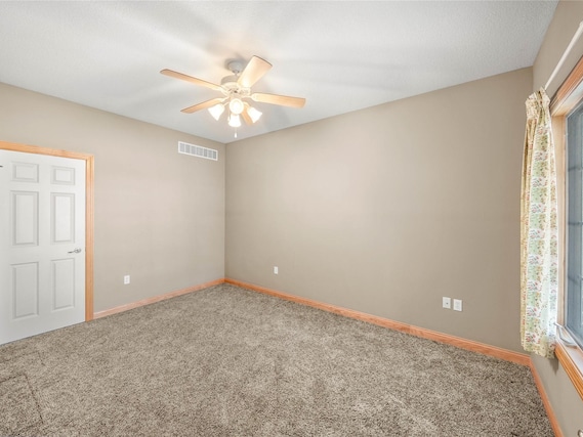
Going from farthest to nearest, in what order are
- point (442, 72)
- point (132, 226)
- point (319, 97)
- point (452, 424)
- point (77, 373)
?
1. point (132, 226)
2. point (319, 97)
3. point (442, 72)
4. point (77, 373)
5. point (452, 424)

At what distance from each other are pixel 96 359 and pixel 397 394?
2.58 meters

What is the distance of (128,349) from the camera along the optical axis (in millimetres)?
2587

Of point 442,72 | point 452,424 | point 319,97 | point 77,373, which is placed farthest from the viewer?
point 319,97

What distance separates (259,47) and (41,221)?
2.94 metres

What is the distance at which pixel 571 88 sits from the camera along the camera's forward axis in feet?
5.27

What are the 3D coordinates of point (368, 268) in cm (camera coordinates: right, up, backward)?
(95, -62, -344)

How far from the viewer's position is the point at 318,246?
12.7 ft

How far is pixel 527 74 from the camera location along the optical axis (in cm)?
251

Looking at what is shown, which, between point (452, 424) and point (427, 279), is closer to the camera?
point (452, 424)

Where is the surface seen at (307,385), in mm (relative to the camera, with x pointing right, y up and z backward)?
(125, -1313, -2151)

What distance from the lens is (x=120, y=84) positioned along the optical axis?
2.68m

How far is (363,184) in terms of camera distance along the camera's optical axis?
3456mm

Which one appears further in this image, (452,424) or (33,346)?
(33,346)

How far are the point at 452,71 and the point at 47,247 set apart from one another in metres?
4.52

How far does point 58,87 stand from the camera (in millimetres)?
2713

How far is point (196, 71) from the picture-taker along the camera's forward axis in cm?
246

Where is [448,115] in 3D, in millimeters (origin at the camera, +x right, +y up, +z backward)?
(1606, 1065, -2887)

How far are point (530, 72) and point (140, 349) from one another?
440 cm

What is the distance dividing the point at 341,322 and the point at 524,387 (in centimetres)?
167

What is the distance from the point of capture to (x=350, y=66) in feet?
8.03

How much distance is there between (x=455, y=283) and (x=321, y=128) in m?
2.49

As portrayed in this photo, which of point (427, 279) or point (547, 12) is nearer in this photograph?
point (547, 12)
